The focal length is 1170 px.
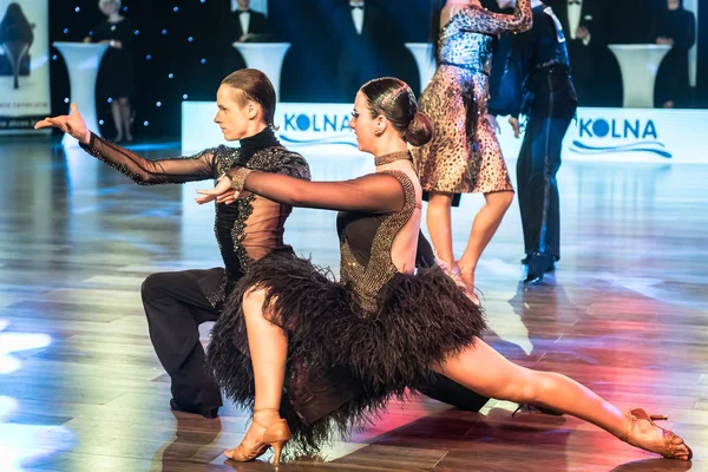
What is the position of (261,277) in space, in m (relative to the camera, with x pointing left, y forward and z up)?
(0.26, 3.24, -0.12)

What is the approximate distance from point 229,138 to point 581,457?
140 centimetres

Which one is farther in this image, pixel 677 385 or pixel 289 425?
pixel 677 385

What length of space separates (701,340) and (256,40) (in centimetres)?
1175

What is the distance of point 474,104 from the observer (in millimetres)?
5539

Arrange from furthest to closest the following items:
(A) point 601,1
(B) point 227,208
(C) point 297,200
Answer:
1. (A) point 601,1
2. (B) point 227,208
3. (C) point 297,200

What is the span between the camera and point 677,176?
37.2 feet

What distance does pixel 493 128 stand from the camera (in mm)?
5734

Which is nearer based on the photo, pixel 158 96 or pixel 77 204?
pixel 77 204

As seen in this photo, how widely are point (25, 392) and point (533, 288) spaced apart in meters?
2.82

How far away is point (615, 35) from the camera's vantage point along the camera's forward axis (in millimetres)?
16156

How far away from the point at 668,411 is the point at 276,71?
464 inches

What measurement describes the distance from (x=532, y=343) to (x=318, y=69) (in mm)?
13482

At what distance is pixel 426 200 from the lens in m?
5.53

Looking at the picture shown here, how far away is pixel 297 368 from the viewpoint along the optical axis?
3.26 metres

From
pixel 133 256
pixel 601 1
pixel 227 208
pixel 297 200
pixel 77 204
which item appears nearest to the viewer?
pixel 297 200

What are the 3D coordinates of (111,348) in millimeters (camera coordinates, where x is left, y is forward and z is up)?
(944, 4543, -439)

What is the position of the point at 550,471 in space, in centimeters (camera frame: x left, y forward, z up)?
(-53, 315, -64)

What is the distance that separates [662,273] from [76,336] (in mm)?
3149

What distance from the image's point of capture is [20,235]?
7484 millimetres

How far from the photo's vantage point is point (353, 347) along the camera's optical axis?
3.11 meters

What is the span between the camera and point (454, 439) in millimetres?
3445

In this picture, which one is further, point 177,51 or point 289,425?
point 177,51
